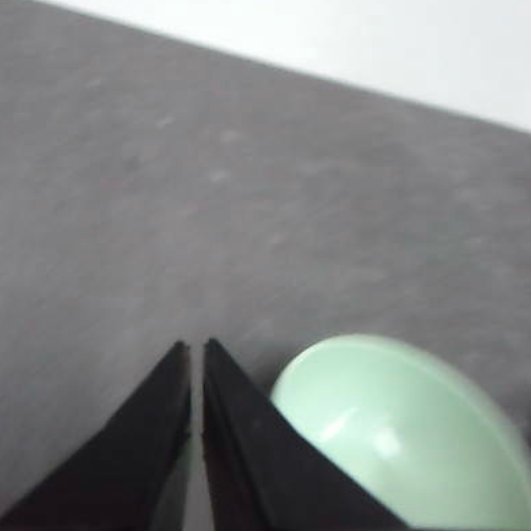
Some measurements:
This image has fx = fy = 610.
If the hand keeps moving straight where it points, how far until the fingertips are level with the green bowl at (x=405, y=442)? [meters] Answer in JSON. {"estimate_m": 0.180}
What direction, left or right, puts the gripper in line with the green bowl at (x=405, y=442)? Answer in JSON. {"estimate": "right"}
